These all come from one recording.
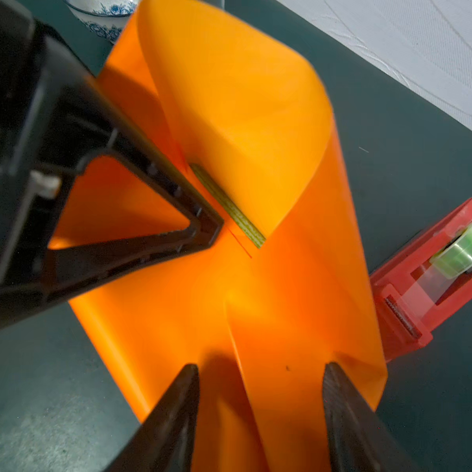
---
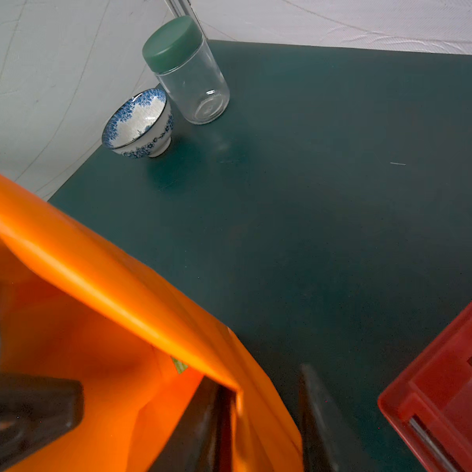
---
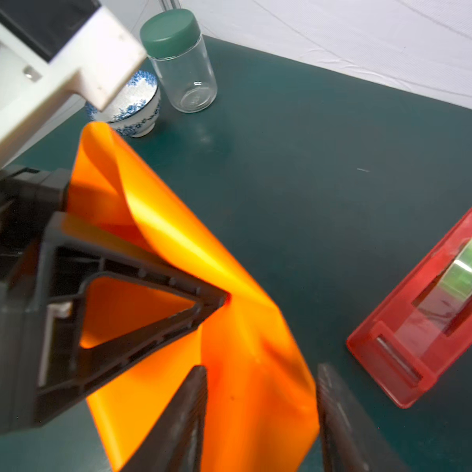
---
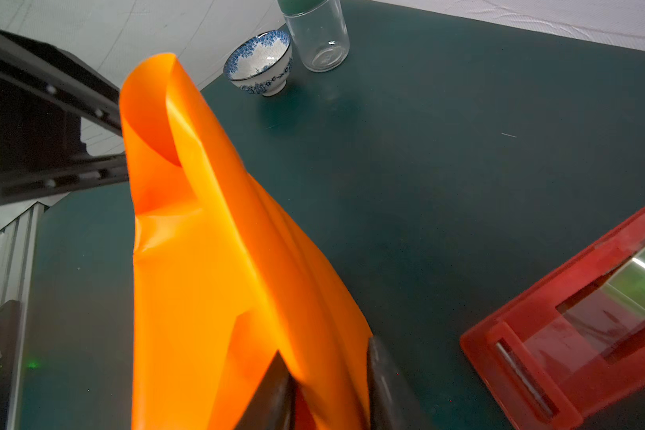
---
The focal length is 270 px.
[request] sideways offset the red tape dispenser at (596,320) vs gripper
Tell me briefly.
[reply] Probably 135 mm to the right.
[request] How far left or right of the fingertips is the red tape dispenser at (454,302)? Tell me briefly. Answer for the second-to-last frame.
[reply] 139 mm to the right, roughly.
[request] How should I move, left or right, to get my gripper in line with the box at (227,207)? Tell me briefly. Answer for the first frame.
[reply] From what I can see, left.
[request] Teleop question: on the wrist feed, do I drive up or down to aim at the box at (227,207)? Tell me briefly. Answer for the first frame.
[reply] Camera frame says up.
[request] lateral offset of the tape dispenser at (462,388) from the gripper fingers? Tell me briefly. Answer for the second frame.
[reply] Best guess: 96 mm to the right.
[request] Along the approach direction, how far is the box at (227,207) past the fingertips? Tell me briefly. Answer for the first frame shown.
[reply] That'd be 66 mm.
